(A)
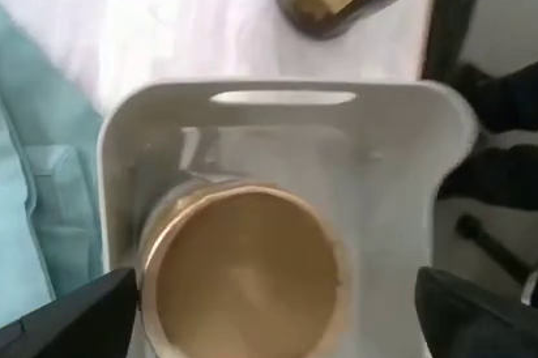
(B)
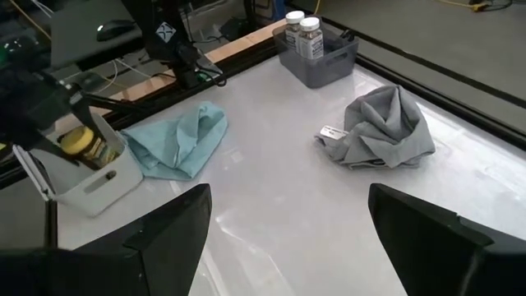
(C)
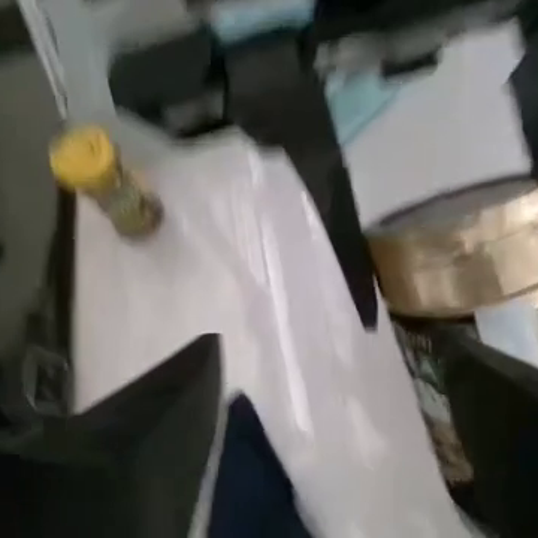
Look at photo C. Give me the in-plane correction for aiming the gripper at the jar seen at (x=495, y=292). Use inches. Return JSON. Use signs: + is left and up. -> {"left_in": -1.7, "up_in": 0.3}
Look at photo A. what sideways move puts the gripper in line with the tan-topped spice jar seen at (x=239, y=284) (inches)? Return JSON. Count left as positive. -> {"left_in": 0.4}
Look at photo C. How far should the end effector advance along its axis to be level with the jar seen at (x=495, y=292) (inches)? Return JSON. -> {"answer_in": 0.7}
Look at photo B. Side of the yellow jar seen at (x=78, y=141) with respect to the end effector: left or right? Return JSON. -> {"answer": "left"}
